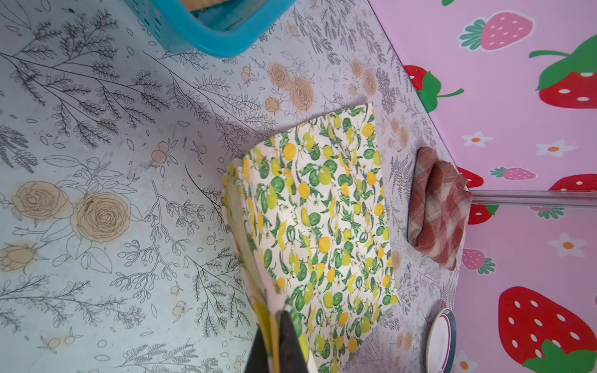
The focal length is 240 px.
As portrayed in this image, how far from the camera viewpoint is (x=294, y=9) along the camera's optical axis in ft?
1.060

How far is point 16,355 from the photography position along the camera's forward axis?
15.0cm

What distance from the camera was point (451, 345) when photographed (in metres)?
0.671

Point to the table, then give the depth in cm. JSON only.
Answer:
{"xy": [94, 148], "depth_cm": 17.9}

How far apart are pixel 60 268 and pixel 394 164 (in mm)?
511

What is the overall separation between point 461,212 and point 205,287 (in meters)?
0.650

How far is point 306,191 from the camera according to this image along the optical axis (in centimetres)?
32.0

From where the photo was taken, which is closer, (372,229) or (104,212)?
(104,212)

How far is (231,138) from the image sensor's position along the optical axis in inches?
10.28

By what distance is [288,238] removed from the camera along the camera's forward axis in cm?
29.5

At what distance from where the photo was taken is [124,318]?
0.194m

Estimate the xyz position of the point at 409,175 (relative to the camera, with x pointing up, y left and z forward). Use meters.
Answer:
(0.022, -0.238, 0.541)

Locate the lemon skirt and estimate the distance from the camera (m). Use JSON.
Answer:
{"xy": [322, 222], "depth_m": 0.339}

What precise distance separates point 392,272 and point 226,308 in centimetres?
33.6

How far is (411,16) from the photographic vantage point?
468mm

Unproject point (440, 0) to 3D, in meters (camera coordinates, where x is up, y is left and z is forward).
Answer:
(0.299, -0.242, 0.436)

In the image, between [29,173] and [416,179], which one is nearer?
[29,173]

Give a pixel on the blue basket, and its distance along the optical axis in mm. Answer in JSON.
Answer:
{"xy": [181, 35], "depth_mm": 131}

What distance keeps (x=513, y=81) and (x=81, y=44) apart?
0.692m

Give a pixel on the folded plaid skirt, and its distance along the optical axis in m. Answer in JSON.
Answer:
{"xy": [437, 207], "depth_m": 0.526}

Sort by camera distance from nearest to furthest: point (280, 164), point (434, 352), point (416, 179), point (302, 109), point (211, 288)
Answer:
point (211, 288)
point (280, 164)
point (302, 109)
point (416, 179)
point (434, 352)
